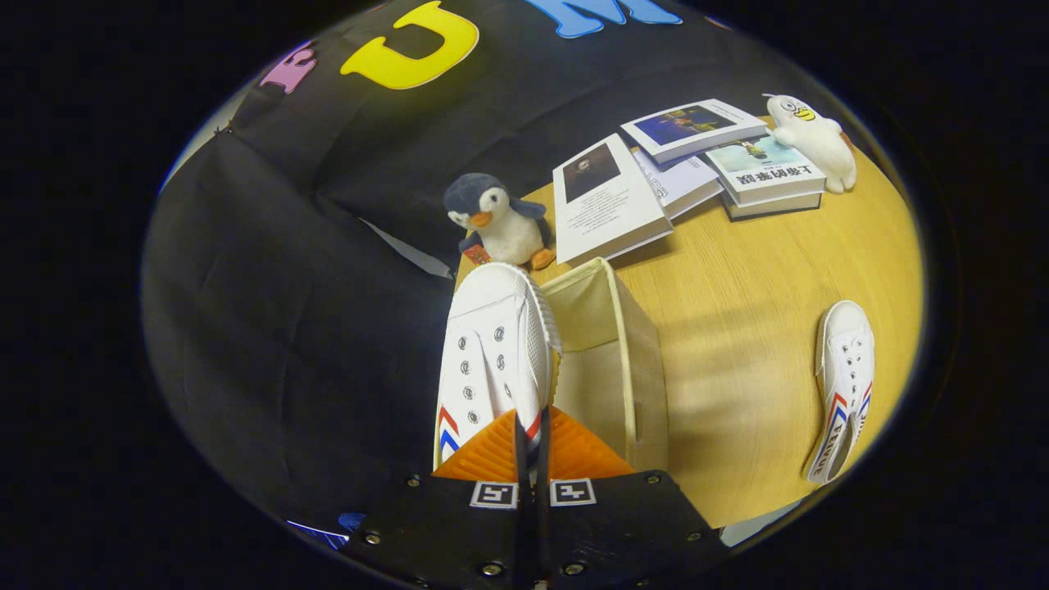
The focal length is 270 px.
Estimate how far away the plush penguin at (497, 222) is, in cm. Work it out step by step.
Physical size: about 13.2 cm
Edge pixels: (467, 230), (545, 212)
Size in pixels = sqrt((545 - 467)^2 + (230 - 212)^2) = 80 px
Distance = focal length * physical size / size in pixels = 270 * 13.2 / 80 = 44.5 cm
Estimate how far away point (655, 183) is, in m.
0.339
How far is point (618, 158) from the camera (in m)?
0.369
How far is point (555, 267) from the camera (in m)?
0.484
